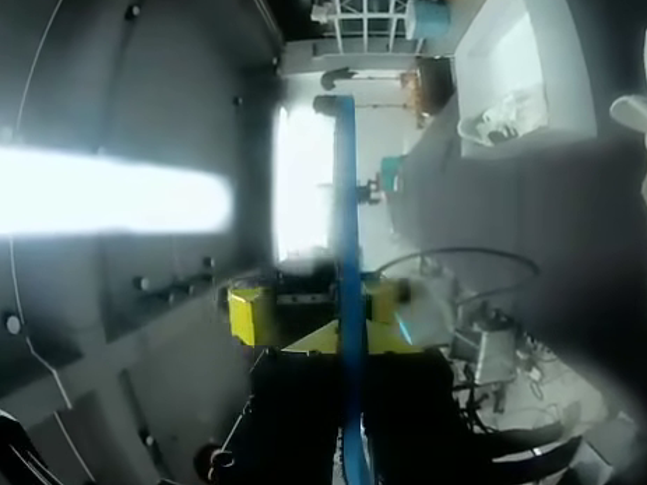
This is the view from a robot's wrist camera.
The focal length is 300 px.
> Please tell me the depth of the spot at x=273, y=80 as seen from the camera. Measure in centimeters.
454.3
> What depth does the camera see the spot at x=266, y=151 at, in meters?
4.699
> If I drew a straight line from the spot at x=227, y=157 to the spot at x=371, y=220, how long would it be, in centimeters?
228.1
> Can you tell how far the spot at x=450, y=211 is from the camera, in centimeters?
107.2
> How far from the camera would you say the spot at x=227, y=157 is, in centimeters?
394.3
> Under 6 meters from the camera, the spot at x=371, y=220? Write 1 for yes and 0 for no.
1
